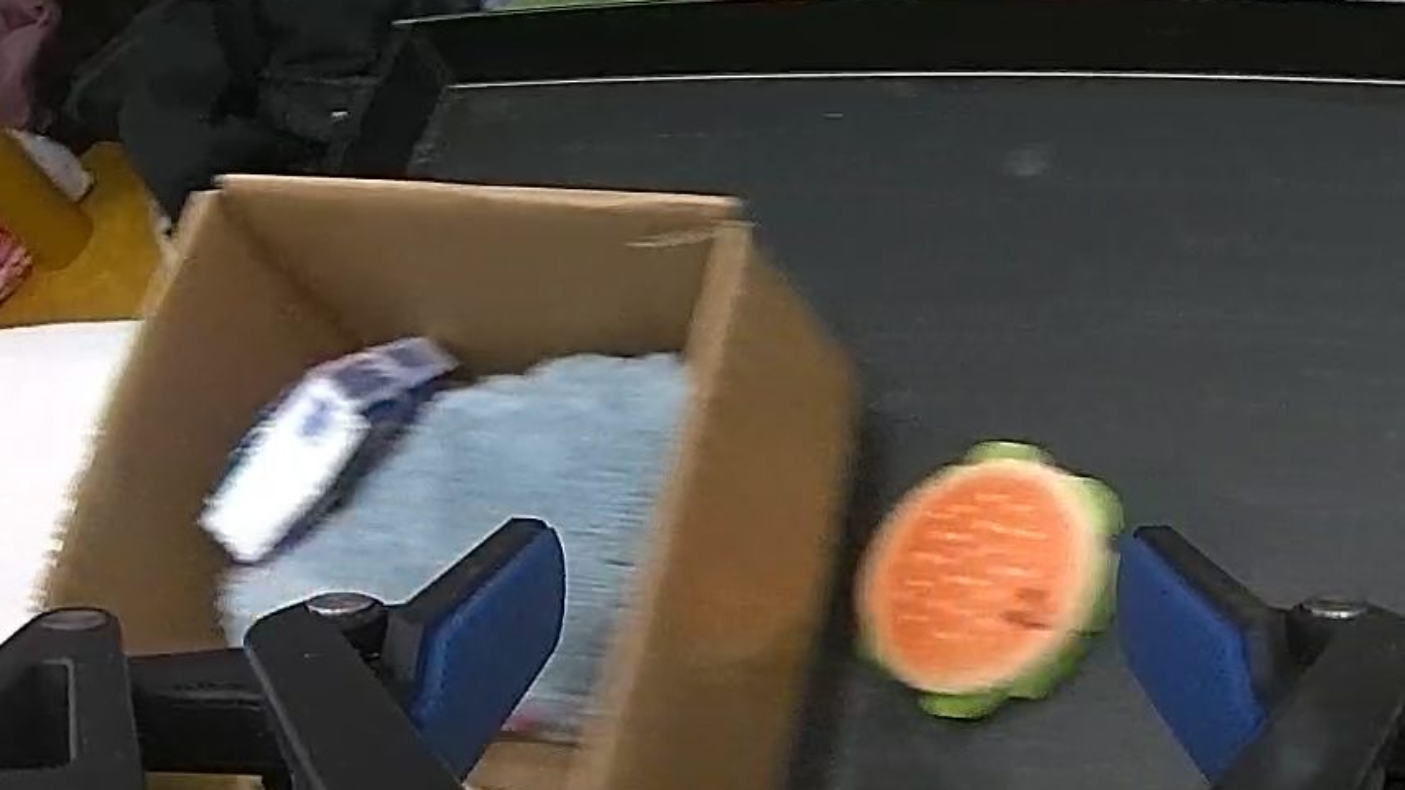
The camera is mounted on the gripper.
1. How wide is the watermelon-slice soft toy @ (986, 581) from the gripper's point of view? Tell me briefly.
The watermelon-slice soft toy @ (986, 581): about 2.2 in.
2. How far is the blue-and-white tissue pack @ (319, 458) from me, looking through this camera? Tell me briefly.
About 10.2 in.
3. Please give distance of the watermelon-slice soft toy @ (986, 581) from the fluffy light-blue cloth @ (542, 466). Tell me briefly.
Somewhere around 4.0 in.
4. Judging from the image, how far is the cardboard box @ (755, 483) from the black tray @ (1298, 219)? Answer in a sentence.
I'd say 6.8 in.
